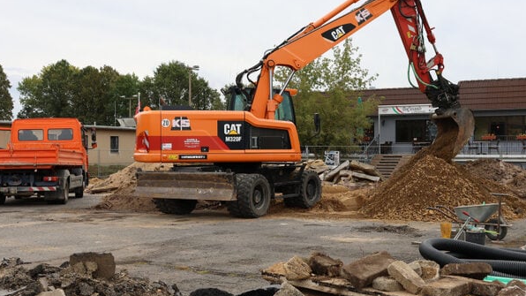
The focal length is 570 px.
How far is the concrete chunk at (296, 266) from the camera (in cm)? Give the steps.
Edges: (284, 268), (311, 269)
Physical span ≈ 28.0 cm
Span in the image = √((311 − 284)² + (269 − 268)²) = 27 px
Depth = focal length × physical span ÷ span in the image = 570 × 28.0 ÷ 27 = 591.1 cm
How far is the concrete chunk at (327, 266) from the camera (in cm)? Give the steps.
Edges: (307, 260), (342, 269)
Physical span ≈ 36.6 cm
Span in the image = √((342 − 307)² + (269 − 260)²) = 36 px
Depth = focal length × physical span ÷ span in the image = 570 × 36.6 ÷ 36 = 579.5 cm
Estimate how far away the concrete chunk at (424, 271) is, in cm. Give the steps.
Edges: (408, 264), (439, 264)
Physical span ≈ 30.5 cm
Span in the image = 439 − 408 = 31 px
Depth = focal length × physical span ÷ span in the image = 570 × 30.5 ÷ 31 = 560.8 cm
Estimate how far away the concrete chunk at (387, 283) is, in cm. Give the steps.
Edges: (371, 284), (403, 288)
Physical span ≈ 29.5 cm
Span in the image = √((403 − 371)² + (288 − 284)²) = 32 px
Depth = focal length × physical span ÷ span in the image = 570 × 29.5 ÷ 32 = 525.5 cm
